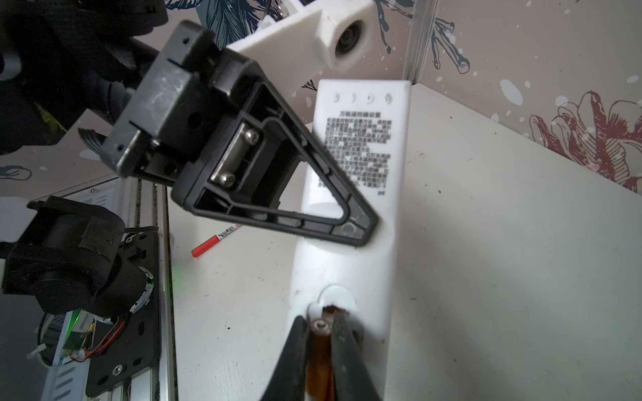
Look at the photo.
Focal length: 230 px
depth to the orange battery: 8 centimeters
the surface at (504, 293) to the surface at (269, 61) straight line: 36 centimeters
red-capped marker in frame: yes
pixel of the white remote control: (364, 145)
